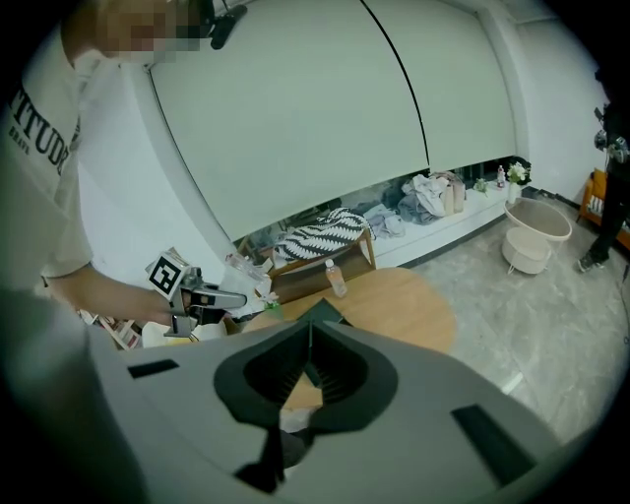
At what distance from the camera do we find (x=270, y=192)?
3.284 feet

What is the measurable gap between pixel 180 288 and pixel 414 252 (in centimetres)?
141.3

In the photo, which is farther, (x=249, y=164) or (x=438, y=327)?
(x=249, y=164)

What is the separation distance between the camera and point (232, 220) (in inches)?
42.78

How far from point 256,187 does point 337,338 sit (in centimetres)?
110.6

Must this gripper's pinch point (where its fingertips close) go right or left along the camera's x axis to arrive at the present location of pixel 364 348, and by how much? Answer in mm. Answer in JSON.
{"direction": "right", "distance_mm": 33}

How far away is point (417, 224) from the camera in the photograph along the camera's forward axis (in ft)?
3.331

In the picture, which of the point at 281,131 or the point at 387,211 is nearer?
the point at 281,131

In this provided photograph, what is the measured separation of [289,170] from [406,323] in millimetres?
1062

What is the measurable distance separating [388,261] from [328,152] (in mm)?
935

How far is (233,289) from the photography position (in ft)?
0.935

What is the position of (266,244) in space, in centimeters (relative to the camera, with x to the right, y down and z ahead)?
(-53.9, -7.2, 172.6)

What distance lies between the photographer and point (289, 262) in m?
0.723

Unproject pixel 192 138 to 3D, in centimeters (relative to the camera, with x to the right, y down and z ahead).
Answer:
(-85.3, -80.5, 74.1)

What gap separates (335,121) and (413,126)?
599 mm

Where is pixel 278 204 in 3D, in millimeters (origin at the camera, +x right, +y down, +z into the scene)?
(-245, -339, 1048)

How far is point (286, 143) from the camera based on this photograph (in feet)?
2.756

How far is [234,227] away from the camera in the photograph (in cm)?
112.2

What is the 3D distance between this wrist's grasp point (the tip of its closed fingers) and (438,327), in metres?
0.591

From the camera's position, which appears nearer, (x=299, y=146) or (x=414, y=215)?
(x=299, y=146)

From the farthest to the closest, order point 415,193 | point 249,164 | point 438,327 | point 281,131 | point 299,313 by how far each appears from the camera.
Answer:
1. point 415,193
2. point 249,164
3. point 281,131
4. point 299,313
5. point 438,327

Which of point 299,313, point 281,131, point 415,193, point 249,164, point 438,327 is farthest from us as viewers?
point 415,193

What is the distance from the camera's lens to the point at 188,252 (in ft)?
3.225

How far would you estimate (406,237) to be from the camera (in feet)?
3.343

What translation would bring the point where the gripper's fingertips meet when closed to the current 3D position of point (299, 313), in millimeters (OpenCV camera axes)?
(-53, 261, 604)

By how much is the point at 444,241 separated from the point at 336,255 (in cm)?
100.6

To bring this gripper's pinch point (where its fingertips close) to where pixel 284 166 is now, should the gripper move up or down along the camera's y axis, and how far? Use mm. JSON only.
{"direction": "up", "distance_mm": 618}
